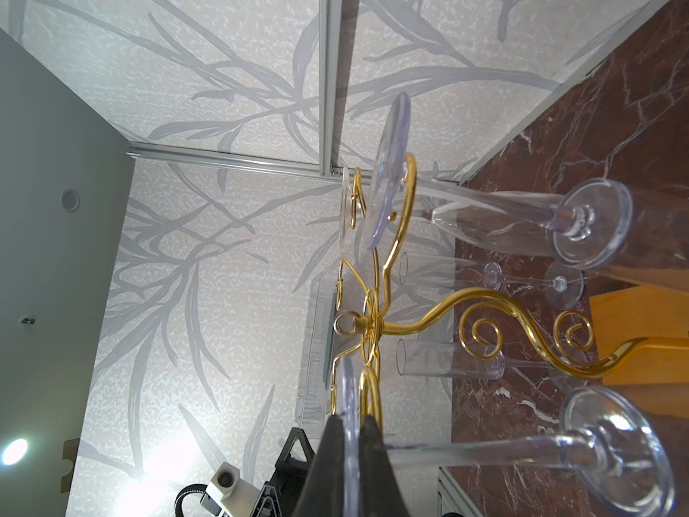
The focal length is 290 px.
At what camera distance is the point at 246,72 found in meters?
0.550

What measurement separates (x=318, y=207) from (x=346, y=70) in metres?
0.395

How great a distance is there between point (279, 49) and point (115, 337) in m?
0.775

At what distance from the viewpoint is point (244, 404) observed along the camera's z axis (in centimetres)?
77.5

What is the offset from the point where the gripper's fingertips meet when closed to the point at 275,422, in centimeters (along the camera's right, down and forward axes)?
(-18.2, 36.0, 68.1)

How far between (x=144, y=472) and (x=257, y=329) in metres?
0.421

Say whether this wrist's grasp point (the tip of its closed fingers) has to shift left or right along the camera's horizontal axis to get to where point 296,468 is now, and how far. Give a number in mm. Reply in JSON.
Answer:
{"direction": "left", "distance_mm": 65}

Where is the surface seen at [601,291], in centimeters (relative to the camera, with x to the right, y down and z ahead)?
(33.4, 4.0, 37.3)

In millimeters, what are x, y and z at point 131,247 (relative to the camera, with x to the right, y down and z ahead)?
(-590, -29, 811)

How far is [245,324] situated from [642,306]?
782mm

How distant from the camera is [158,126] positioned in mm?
742

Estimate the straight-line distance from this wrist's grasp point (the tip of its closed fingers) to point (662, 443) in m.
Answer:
0.114

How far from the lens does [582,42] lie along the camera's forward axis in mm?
427

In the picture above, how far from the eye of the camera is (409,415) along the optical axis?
0.802 meters

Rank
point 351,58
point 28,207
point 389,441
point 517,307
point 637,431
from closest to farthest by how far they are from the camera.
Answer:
1. point 637,431
2. point 517,307
3. point 351,58
4. point 389,441
5. point 28,207

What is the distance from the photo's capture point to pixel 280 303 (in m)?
0.821

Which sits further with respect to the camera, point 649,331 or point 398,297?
point 398,297

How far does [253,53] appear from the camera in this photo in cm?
50.8

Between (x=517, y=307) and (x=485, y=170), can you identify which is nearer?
(x=517, y=307)

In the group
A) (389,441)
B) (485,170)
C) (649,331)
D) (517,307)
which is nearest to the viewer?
(517,307)

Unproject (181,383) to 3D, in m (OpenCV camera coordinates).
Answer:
(-0.430, 0.310, 0.770)

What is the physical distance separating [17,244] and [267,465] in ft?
3.465

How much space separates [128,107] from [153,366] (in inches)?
23.64

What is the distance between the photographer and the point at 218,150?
0.828 m

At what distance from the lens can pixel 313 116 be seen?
0.651m

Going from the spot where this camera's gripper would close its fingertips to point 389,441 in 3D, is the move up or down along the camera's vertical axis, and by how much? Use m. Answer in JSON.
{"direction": "down", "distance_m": 0.417}
